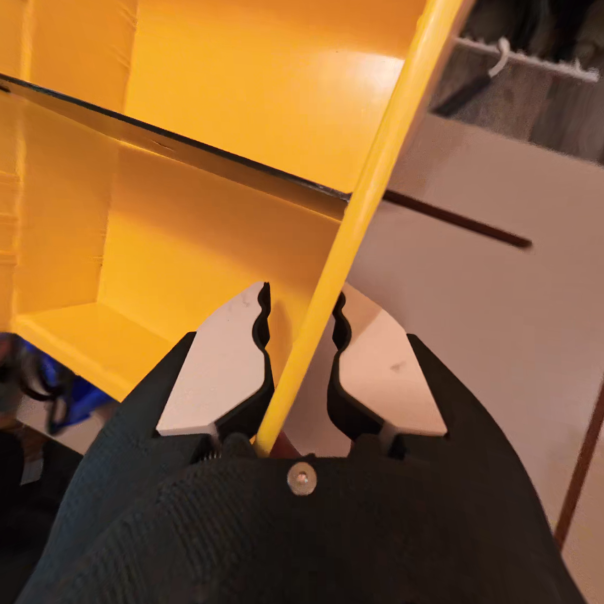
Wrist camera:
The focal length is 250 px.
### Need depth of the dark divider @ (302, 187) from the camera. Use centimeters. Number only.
9.2

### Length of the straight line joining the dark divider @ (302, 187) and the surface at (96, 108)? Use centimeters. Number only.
9.8

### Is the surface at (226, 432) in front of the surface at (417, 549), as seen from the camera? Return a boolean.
False

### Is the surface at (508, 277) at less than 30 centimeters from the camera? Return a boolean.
False

